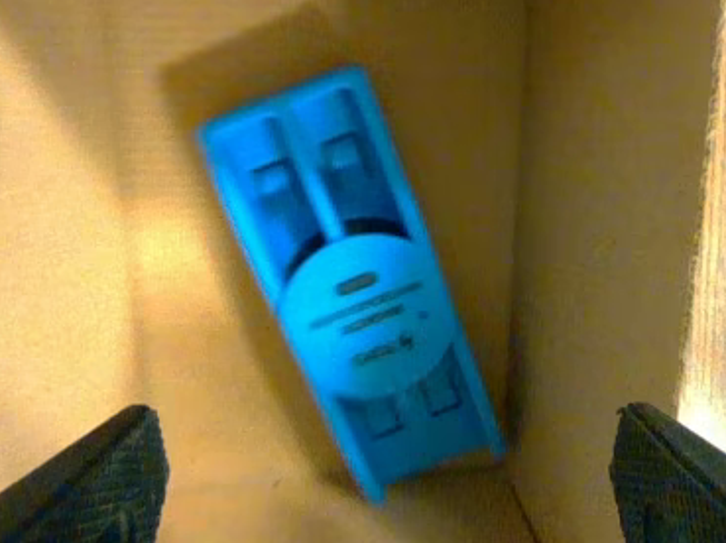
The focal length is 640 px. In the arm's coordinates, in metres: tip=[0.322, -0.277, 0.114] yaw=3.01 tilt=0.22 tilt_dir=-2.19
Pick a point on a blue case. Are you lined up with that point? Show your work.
Blue case: at (309, 180)
Spot straight below the gripper: (358, 239)
Error right in the image ≈ -0.014 m
Error up in the image ≈ 0.017 m
Image right, in the arm's axes = (cos(yaw), sin(yaw)) = (cos(3.01), sin(3.01)) = (-0.991, 0.131)
Image up, in the arm's axes = (-sin(yaw), cos(yaw)) = (-0.131, -0.991)
Move = error right × image right + error up × image up = -0.014 × (-0.991, 0.131) + 0.017 × (-0.131, -0.991) = (0.012, -0.019) m
Goal = tip + move = (0.322, -0.277) + (0.012, -0.019) = (0.334, -0.296) m
Length of the move = √(0.012² + (-0.019)²) = 0.022 m
Lined up (within 0.02 m)? 0.022 ≥ 0.02, so no
